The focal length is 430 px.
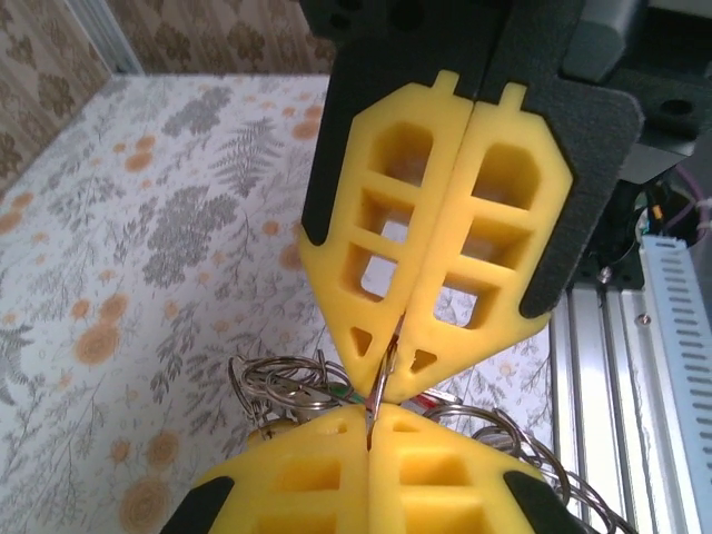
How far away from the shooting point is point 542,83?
73mm

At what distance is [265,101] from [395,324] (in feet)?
2.101

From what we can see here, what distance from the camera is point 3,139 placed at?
0.626 metres

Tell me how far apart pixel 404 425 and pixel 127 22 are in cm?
90.9

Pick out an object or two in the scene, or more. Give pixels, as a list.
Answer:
- red tag [429,403]
- green tag [349,394]

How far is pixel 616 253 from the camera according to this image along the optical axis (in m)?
0.414

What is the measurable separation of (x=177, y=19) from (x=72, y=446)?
673mm

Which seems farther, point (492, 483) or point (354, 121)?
point (354, 121)

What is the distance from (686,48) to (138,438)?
0.432 meters

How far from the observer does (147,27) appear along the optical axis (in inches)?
29.37

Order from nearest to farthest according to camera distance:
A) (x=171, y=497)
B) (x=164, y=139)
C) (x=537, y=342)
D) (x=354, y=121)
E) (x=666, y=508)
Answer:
(x=354, y=121) < (x=666, y=508) < (x=171, y=497) < (x=537, y=342) < (x=164, y=139)

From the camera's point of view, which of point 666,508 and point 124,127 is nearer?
point 666,508

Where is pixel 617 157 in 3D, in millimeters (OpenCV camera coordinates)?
(44, -19, 73)

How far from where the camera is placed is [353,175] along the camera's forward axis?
86 mm

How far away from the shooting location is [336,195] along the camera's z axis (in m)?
0.088

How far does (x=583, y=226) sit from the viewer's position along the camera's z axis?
0.254 feet

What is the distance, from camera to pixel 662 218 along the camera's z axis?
17.55 inches

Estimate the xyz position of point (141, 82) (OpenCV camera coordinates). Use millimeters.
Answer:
(-372, -315, 732)
